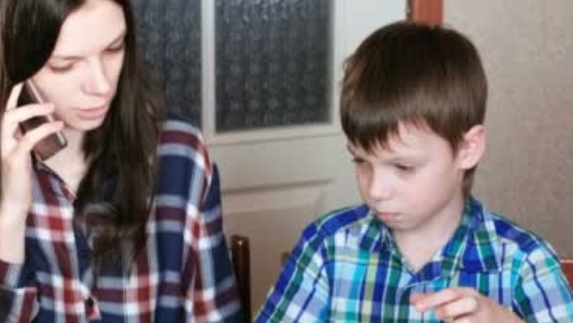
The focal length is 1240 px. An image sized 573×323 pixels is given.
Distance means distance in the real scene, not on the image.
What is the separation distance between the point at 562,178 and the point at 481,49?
1.08 feet

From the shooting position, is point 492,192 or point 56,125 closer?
point 56,125

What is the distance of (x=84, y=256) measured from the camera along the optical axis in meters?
1.59

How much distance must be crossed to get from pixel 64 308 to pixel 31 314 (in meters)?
0.06

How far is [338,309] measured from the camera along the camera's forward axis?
155cm

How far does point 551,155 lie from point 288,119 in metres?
0.54

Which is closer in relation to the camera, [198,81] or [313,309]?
[313,309]

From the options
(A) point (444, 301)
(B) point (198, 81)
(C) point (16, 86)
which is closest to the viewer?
(A) point (444, 301)

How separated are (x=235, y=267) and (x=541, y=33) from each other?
1065 mm

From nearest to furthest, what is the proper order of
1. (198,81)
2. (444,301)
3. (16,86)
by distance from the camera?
(444,301) → (16,86) → (198,81)

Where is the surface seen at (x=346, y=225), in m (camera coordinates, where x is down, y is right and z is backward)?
(0.08, 0.08, -1.57)

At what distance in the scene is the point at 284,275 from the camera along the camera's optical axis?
5.11 feet

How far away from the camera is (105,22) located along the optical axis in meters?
1.46

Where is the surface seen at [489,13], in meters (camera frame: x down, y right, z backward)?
(-0.29, 0.40, -2.47)

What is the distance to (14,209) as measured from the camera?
146 centimetres

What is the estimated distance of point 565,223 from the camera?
2.61 m

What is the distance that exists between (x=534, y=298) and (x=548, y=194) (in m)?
1.13

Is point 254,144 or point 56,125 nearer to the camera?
point 56,125

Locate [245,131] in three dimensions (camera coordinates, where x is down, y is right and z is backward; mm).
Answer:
(-60, -83, -2509)

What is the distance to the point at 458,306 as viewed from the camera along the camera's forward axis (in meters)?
1.26

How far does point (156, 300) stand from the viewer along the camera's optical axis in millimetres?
1636

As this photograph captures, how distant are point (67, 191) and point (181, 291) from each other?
20 cm

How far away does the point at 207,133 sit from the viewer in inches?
97.5
